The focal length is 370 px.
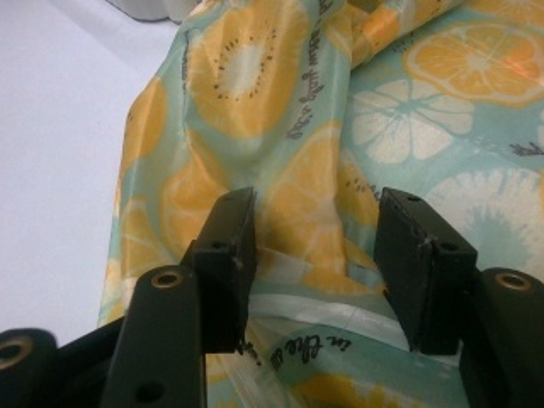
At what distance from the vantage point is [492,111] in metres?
0.12

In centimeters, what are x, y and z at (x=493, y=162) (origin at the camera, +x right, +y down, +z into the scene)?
(6.2, -1.2, 10.1)

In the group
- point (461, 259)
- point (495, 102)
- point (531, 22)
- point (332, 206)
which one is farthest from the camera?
point (531, 22)

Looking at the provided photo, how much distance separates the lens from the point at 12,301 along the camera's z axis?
122 mm

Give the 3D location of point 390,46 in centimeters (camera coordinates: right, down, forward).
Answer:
(4.8, -6.4, 14.9)

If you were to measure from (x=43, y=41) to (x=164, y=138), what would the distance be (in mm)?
153

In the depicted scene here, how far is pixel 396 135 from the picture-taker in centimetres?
11.8

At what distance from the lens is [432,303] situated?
0.07 m

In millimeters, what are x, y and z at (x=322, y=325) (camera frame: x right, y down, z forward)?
(11, 27, 81)

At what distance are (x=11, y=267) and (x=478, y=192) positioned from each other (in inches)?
5.99

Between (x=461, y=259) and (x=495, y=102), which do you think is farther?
(x=495, y=102)

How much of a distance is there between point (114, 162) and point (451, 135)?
123 millimetres

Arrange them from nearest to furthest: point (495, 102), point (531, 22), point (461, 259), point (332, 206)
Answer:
1. point (461, 259)
2. point (332, 206)
3. point (495, 102)
4. point (531, 22)

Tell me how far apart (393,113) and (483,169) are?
0.03 m

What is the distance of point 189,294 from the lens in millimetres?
65

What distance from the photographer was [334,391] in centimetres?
7.7

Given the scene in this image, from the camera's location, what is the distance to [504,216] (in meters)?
0.10

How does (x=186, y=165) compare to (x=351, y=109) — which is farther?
(x=351, y=109)

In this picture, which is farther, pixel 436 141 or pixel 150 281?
pixel 436 141

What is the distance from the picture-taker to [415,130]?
11.6 cm

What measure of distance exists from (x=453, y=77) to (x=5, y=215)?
173 millimetres

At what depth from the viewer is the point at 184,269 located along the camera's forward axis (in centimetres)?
7.2

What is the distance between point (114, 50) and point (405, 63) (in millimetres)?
141
